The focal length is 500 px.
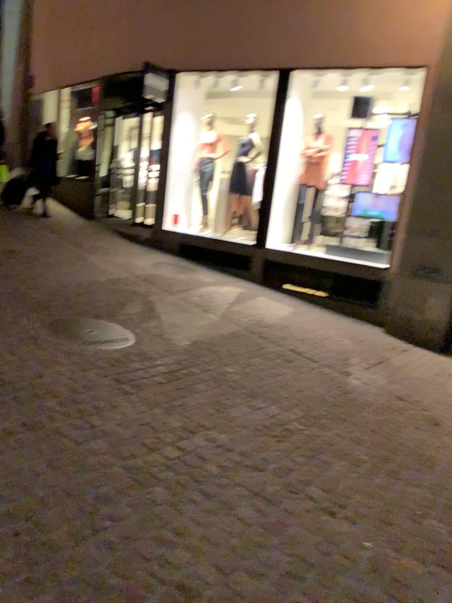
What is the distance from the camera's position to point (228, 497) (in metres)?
2.24

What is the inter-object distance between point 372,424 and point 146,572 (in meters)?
2.27

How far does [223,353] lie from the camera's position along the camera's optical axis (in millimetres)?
4258

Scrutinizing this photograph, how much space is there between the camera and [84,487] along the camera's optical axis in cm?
205

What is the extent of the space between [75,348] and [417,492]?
7.74 feet

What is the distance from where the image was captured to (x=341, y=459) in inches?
114

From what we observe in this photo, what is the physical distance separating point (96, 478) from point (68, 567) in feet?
1.66

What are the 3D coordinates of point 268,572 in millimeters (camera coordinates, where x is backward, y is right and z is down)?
(-1847, 160, 1029)

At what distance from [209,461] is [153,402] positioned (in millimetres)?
649

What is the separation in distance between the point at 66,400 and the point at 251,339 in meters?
2.42

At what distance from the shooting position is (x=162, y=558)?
1.78 metres

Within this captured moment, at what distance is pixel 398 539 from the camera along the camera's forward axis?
226cm

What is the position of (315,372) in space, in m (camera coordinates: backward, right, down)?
(-4.39, 0.80, 0.68)

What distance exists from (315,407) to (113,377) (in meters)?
1.45

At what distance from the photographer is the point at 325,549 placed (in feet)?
6.74

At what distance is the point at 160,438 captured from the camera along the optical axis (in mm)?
2596

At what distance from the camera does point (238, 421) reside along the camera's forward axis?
3047 mm

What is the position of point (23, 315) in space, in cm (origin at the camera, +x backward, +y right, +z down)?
(-390, -158, 16)
